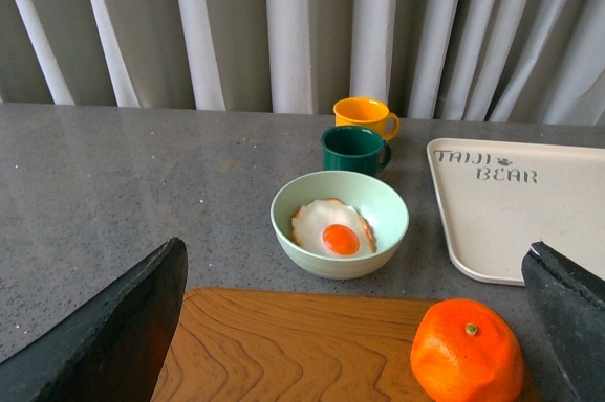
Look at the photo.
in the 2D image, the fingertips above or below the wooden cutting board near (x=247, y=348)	above
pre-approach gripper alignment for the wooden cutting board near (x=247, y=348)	left 0.058 meters, down 0.208 meters
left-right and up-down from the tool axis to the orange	right 0.086 meters, down 0.164 meters
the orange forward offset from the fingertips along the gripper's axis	0.083 meters
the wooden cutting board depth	0.315 meters
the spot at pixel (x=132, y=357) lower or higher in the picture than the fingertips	lower
